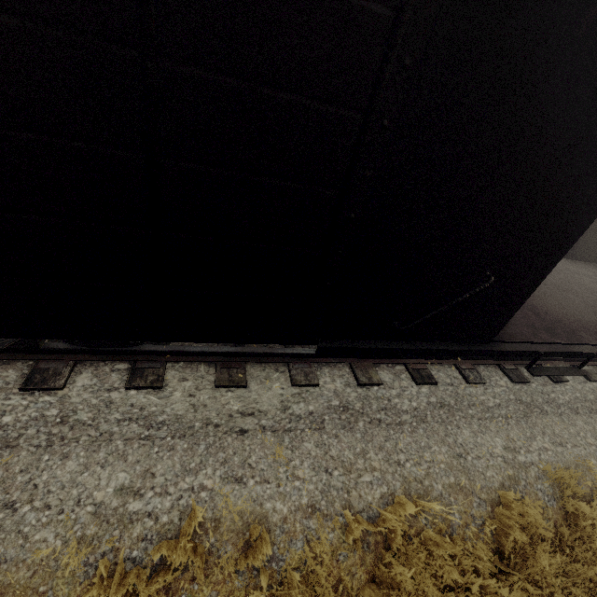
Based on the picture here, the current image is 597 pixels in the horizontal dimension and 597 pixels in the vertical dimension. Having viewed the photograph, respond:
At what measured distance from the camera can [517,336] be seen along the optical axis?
4.22 metres

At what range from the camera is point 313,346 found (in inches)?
194

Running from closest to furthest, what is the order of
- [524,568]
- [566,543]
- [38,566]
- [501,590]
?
[38,566] < [501,590] < [524,568] < [566,543]

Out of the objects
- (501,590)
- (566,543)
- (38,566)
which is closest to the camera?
(38,566)

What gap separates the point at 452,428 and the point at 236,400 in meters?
3.22

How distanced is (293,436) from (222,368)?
1.28m

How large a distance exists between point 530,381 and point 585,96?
4.96 meters

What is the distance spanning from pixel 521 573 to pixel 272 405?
11.0 feet

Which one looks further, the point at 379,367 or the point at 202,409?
the point at 379,367

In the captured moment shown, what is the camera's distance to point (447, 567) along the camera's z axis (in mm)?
2967

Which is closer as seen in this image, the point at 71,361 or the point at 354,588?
the point at 354,588

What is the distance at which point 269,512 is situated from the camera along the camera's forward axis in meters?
3.09

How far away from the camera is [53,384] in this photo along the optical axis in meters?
3.37

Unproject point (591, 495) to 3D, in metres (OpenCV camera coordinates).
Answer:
(4.22, 2.83, 4.29)

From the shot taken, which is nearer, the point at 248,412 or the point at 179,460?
the point at 179,460

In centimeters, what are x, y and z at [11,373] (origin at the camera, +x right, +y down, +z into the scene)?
(-328, 86, 342)

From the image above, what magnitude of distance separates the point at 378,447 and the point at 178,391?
8.76ft

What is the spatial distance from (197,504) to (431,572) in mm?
2430

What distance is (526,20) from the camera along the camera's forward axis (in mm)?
1804

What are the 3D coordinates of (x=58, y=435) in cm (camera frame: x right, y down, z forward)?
(-251, 143, 312)

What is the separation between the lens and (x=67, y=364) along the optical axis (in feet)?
11.8

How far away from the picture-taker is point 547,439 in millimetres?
4703

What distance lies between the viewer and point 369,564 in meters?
3.16
